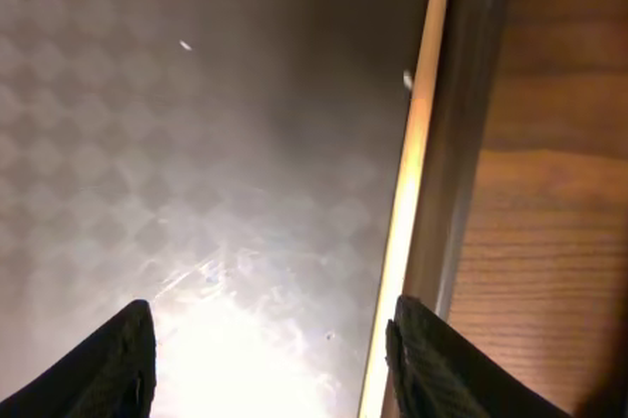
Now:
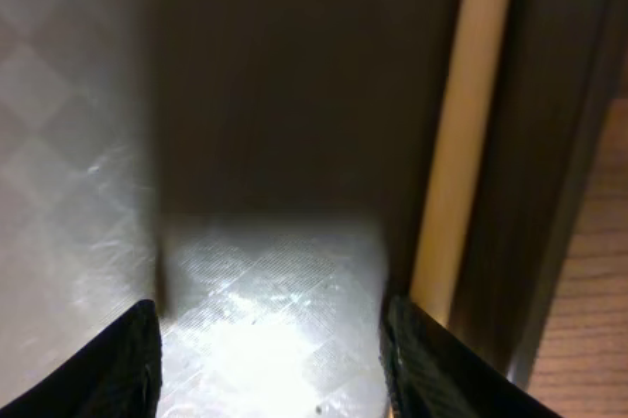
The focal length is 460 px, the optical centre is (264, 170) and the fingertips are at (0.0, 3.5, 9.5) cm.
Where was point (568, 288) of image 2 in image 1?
[483, 266]
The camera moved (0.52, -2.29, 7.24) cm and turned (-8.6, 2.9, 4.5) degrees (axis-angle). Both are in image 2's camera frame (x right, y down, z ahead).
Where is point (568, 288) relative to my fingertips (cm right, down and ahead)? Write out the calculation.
Match in image 1: (483, 266)
Lens distortion: small
Corrected for the turn = (483, 266) rotated by (8.6, -2.9, -4.5) degrees = (456, 179)
Parallax in x = 456 - 568 = -112 px
Pixels from centre = 456 - 264 = 192 px
Depth = (focal length · move right - pixels from centre · move ahead) / parallax = (460 · 0.52 - 192 · 7.24) / (-112) = (239.2 - 1390.08) / (-112) = -1150.88 / (-112) = 10.3 cm
Right of the camera = (x - centre x) · depth / focal length = (568 - 264) · 10.3 / 460 = 6.8 cm
Down from the camera = (y - centre y) · depth / focal length = (288 - 170) · 10.3 / 460 = 2.6 cm
Offset = (right, down, depth) - fingertips = (6.8, 2.6, 10.3) - (0.0, 3.5, 9.5) = (6.8, -0.9, 0.8) cm
Between the fingers? no
